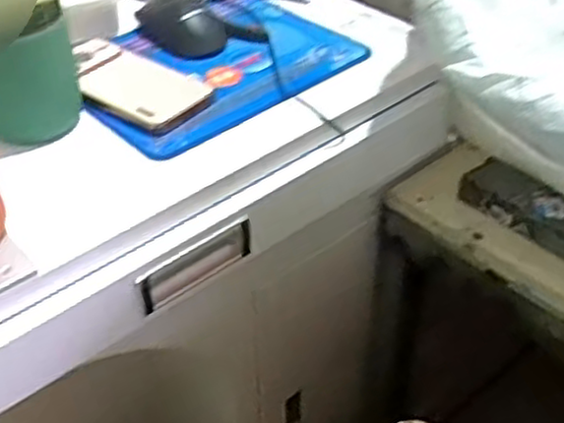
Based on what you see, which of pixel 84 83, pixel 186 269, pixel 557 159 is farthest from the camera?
pixel 84 83

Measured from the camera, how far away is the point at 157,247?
561 millimetres

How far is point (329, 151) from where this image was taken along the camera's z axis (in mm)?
645

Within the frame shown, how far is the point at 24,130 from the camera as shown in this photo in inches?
24.38

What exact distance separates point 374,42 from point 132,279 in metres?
0.347

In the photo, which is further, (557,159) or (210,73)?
(210,73)

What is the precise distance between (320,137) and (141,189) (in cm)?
16.1

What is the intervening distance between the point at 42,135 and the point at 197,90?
13.9cm

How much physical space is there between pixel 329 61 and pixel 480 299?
0.273 meters

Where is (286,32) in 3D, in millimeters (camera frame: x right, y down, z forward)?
(4, -174, 734)

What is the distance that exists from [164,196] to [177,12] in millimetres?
234

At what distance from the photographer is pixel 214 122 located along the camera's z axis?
0.622 meters

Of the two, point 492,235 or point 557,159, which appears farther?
point 492,235

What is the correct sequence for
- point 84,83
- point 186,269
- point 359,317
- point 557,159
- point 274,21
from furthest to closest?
point 359,317, point 274,21, point 84,83, point 186,269, point 557,159

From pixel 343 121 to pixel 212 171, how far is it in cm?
12.9

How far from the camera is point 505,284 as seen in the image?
0.673 metres

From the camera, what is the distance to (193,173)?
1.908 feet

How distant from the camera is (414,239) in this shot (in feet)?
2.376

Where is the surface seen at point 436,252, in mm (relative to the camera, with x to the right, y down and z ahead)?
(146, 39, 718)

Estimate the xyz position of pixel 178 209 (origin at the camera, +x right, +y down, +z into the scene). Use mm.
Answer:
(-80, -2, 569)

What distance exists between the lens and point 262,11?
780mm

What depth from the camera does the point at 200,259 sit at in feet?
1.911
